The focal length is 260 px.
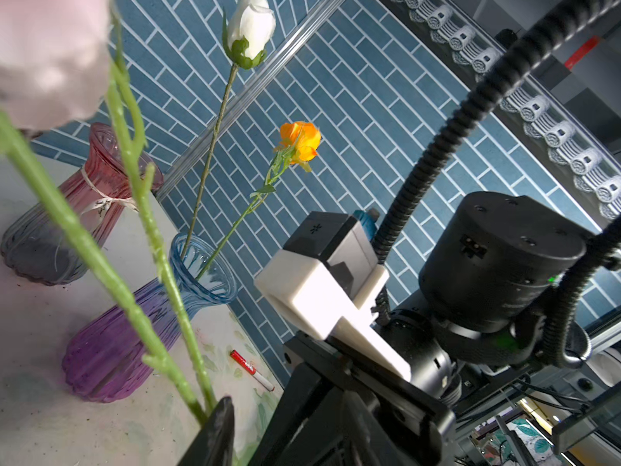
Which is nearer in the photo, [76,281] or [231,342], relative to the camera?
[76,281]

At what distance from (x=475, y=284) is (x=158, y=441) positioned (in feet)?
1.43

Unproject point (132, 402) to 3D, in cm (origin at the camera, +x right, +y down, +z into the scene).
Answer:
(-25.7, 22.7, 33.6)

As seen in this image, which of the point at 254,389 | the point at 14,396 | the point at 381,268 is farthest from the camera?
the point at 254,389

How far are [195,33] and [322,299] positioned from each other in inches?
28.42

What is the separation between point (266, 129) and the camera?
824 millimetres

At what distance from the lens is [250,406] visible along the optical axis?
0.54 meters

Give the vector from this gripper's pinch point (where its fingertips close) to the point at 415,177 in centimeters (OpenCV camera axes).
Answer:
(4.8, -7.7, 1.4)

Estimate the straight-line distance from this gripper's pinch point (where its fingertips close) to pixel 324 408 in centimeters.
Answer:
3.8

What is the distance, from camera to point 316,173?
78.6 centimetres

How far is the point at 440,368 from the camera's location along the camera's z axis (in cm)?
15.2

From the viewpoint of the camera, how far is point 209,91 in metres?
0.74

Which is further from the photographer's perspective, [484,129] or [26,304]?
[484,129]

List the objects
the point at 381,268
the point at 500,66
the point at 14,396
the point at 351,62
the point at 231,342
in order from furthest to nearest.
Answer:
1. the point at 351,62
2. the point at 231,342
3. the point at 14,396
4. the point at 381,268
5. the point at 500,66

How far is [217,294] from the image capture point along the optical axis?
0.29m

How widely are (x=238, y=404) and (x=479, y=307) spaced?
530mm

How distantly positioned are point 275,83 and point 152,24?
370 mm

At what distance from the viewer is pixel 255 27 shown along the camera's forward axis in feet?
0.89

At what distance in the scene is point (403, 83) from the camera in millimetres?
759

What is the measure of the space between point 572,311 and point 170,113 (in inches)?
32.34

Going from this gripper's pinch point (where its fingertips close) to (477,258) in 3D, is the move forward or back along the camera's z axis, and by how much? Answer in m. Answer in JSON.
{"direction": "forward", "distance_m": 0.044}

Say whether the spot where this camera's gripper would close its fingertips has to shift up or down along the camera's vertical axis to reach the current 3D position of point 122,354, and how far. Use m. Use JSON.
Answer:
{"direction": "down", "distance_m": 0.079}

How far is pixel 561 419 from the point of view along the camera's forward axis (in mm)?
545

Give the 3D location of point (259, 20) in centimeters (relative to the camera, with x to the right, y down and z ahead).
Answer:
(-5.3, -19.4, 27.0)

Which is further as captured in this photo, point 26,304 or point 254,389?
point 254,389

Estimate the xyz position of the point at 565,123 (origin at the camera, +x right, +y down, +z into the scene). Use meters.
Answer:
(0.590, -0.234, 0.689)

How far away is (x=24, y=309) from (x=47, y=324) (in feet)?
0.10
